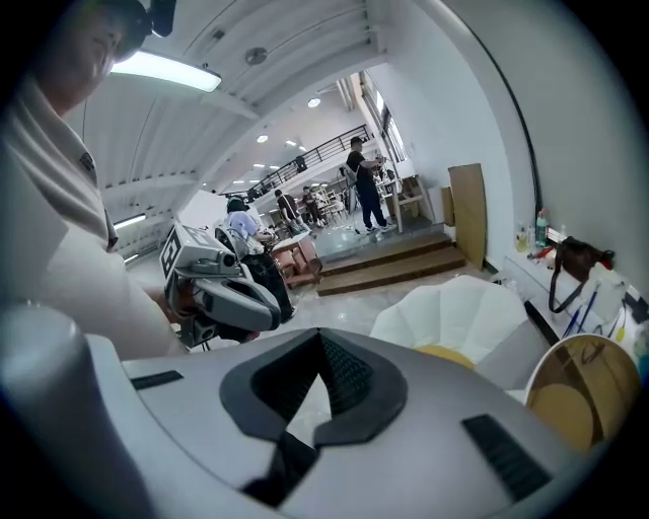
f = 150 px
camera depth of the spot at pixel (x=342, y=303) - 68.1 in
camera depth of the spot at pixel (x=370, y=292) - 67.0 in
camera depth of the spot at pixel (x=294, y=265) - 104.9 in
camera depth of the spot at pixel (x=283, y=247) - 88.4 in
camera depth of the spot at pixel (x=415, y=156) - 88.0 in
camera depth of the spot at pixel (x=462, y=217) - 52.9 in
